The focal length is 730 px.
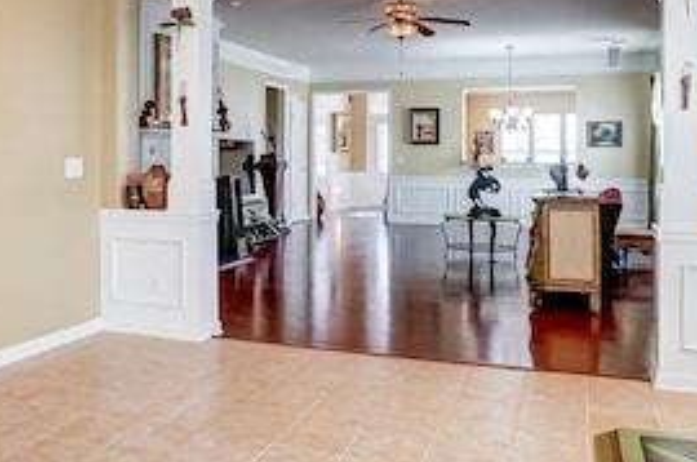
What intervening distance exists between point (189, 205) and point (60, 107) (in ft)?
3.42

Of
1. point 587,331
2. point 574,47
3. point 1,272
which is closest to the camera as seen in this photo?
point 1,272

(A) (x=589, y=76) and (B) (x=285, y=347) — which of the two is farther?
(A) (x=589, y=76)

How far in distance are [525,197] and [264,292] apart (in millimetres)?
6362

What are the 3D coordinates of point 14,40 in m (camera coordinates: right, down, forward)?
(-1.97, -1.12, 4.02)

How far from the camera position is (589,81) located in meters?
11.2

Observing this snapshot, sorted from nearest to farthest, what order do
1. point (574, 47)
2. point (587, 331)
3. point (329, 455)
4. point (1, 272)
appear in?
point (329, 455)
point (1, 272)
point (587, 331)
point (574, 47)

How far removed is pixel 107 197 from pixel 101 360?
120 centimetres

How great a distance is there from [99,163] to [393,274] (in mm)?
3468

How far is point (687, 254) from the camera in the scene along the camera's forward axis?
159 inches

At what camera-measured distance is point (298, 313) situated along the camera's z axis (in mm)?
5624

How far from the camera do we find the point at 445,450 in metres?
3.16

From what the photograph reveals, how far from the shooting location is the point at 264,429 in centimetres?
331

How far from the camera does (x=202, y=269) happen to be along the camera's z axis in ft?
15.6

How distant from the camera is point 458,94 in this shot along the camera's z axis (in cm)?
1181

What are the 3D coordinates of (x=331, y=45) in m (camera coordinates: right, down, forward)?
(-0.26, -2.54, 9.76)

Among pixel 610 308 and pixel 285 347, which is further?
pixel 610 308

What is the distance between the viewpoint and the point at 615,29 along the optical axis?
29.7 ft

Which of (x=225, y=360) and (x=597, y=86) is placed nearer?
(x=225, y=360)

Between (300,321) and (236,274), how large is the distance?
2120mm

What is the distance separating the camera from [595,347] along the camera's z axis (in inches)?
194

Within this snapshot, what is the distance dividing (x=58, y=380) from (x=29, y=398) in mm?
298

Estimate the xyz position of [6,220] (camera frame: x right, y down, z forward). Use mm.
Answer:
(-1991, -62, 4052)
